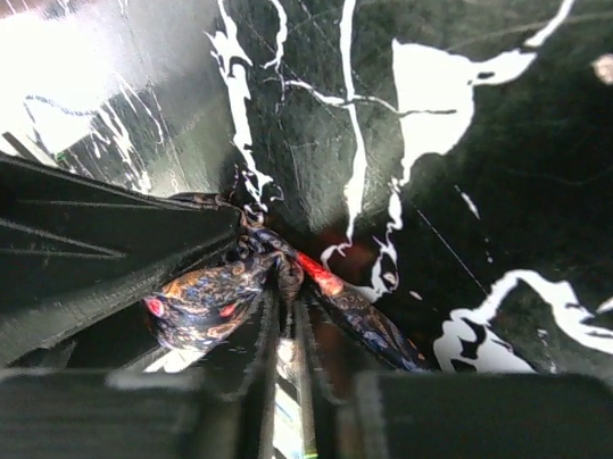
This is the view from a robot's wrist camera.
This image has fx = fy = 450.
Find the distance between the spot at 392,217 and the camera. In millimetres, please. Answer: 90 millimetres
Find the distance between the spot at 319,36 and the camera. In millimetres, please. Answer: 72 millimetres
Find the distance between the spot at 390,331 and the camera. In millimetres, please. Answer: 117 millimetres
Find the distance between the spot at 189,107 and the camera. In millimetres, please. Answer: 124 millimetres
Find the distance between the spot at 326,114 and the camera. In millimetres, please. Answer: 84 millimetres
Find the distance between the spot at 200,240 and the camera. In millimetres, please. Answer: 132 millimetres
